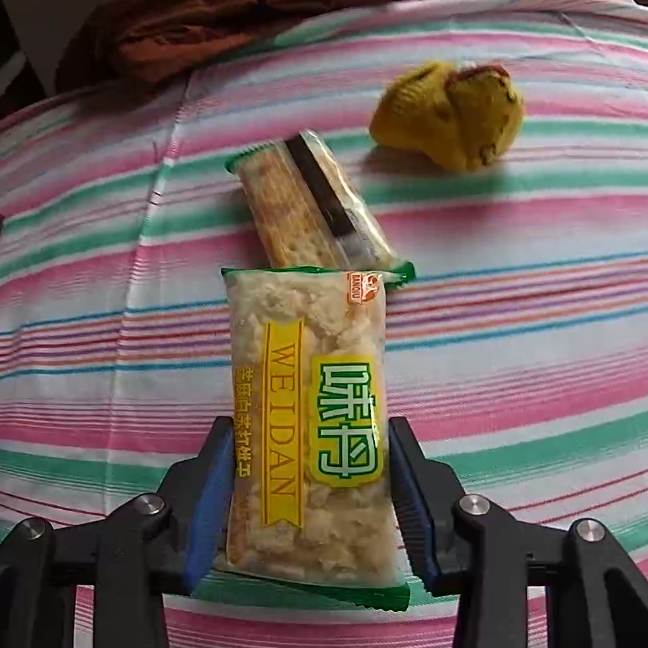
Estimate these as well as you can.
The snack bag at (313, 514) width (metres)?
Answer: 0.04 meters.
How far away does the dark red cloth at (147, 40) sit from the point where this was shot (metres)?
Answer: 0.27 meters.
